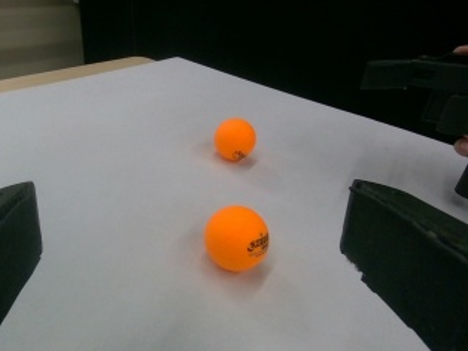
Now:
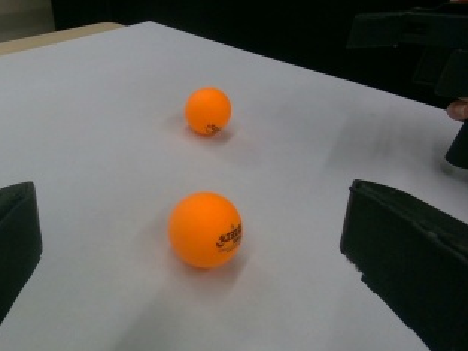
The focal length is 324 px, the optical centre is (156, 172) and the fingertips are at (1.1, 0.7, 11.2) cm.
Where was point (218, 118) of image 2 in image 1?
[244, 146]
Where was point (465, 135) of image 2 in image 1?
out of view
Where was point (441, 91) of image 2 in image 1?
[442, 129]
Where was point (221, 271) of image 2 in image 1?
[250, 274]
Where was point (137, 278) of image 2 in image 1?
[176, 278]
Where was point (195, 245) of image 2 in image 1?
[229, 249]
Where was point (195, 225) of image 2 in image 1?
[229, 232]
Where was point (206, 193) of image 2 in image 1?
[237, 206]
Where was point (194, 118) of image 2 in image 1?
[222, 145]
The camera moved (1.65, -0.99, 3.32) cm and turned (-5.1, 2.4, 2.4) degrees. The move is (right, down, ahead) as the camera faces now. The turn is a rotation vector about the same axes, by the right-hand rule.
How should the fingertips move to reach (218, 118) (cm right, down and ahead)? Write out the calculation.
Match in image 1: (244, 146)
Lens distortion: small
Without the rotation = (244, 146) rotated by (5.1, -2.4, -2.4) degrees = (229, 114)
Shift in x = 229 - 218 = 11 px
Pixels from centre = 229 - 156 = 73 px
Depth = (focal length * move right - pixels from centre * move ahead) / shift = (324 * 1.65 - 73 * 3.32) / 11 = (534.6 - 242.36) / 11 = 292.24 / 11 = 26.6 cm
Right of the camera = (x - centre x) * depth / focal length = (218 - 156) * 26.6 / 324 = 5.1 cm
Down from the camera = (y - centre y) * depth / focal length = (118 - 172) * 26.6 / 324 = -4.4 cm
From the fingertips = (right, down, depth) - fingertips = (5.1, -4.4, 26.6) - (1.1, 0.7, 11.2) = (4.0, -5.1, 15.4) cm
Would closing now pinch that exact spot? no
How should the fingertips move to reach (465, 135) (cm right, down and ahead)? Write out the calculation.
Match in image 1: out of view, so can't triangulate
Depth ≈ 24.8 cm
Right of the camera ≈ 23.9 cm
Down from the camera ≈ -2.9 cm
From the fingertips = (right, down, depth) - fingertips = (23.9, -2.9, 24.8) - (1.1, 0.7, 11.2) = (22.8, -3.6, 13.6) cm
Would closing now pinch that exact spot? no
